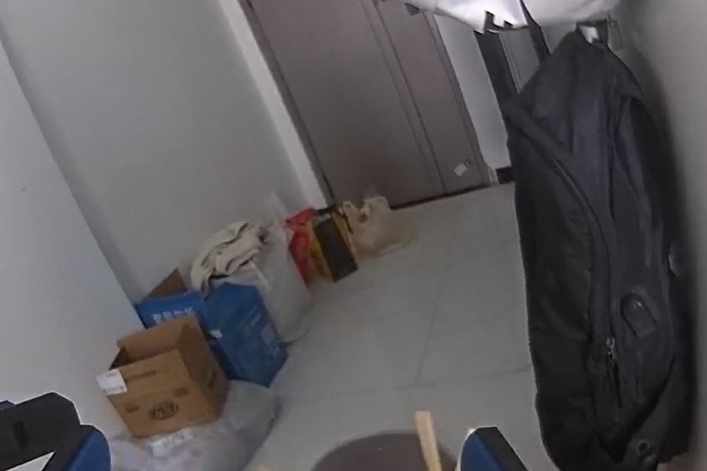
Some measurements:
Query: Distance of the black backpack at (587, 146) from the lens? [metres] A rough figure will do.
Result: In camera coordinates, the black backpack at (587, 146) has a depth of 0.34 metres.
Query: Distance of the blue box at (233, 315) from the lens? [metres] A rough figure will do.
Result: In camera coordinates, the blue box at (233, 315) has a depth of 1.49 metres.
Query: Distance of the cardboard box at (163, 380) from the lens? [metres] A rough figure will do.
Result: In camera coordinates, the cardboard box at (163, 380) has a depth of 1.25 metres.
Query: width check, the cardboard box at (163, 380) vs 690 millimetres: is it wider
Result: no
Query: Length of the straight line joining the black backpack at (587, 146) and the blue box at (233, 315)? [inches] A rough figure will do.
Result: Going straight from the black backpack at (587, 146) to the blue box at (233, 315) covers 48 inches.
